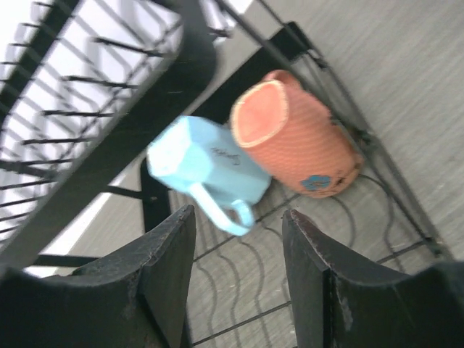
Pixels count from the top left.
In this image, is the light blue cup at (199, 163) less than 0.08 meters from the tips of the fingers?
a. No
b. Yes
a
